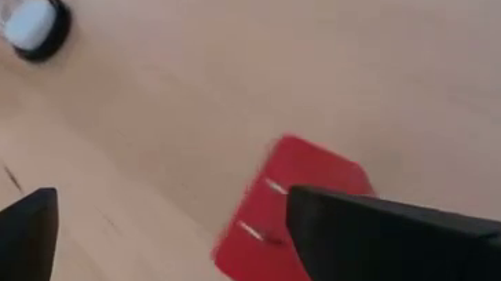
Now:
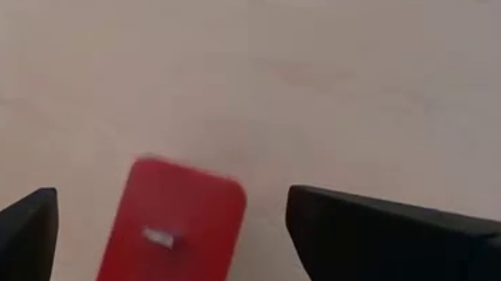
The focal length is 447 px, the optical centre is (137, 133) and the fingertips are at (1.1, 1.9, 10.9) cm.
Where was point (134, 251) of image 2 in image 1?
[264, 200]
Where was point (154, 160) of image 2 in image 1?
[294, 138]
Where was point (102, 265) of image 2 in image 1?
[239, 211]
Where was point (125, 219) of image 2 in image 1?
[261, 175]
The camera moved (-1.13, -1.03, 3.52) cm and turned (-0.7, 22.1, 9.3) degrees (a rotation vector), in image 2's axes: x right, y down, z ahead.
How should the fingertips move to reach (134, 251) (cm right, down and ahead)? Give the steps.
Same point in image 1: (264, 200)
Lens distortion: small
Without the rotation = (264, 200) rotated by (0.7, -22.1, -9.3) degrees = (97, 185)
Shift in y = 185 - 251 = -66 px
Pixels from centre = 185 - 133 = 52 px
Depth = (focal length * move down - pixels from centre * move ahead) / shift = (447 * (-1.03) - 52 * 3.52) / (-66) = (-460.41 - 183.04) / (-66) = -643.45 / (-66) = 9.7 cm
Right of the camera = (x - centre x) * depth / focal length = (134 - 137) * 9.7 / 447 = -0.1 cm
Down from the camera = (y - centre y) * depth / focal length = (251 - 133) * 9.7 / 447 = 2.6 cm
From the fingertips = (right, down, depth) - fingertips = (-0.1, 2.6, 9.7) - (1.1, 1.9, 10.9) = (-1.2, 0.7, -1.2) cm
Is that point where the fingertips would close? yes
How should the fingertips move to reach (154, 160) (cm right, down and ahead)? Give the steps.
Same point in image 1: (294, 138)
Lens distortion: small
Without the rotation = (294, 138) rotated by (0.7, -22.1, -9.3) degrees = (115, 122)
Shift in x = 115 - 154 = -39 px
Pixels from centre = 115 - 137 = -22 px
Depth = (focal length * move right - pixels from centre * move ahead) / shift = (447 * (-1.13) - (-22) * 3.52) / (-39) = (-505.11 - (-77.44)) / (-39) = -427.67 / (-39) = 11.0 cm
Right of the camera = (x - centre x) * depth / focal length = (154 - 137) * 11.0 / 447 = 0.4 cm
Down from the camera = (y - centre y) * depth / focal length = (160 - 133) * 11.0 / 447 = 0.7 cm
From the fingertips = (right, down, depth) - fingertips = (0.4, 0.7, 11.0) - (1.1, 1.9, 10.9) = (-0.7, -1.2, 0.1) cm
Is that point where the fingertips would close? maybe
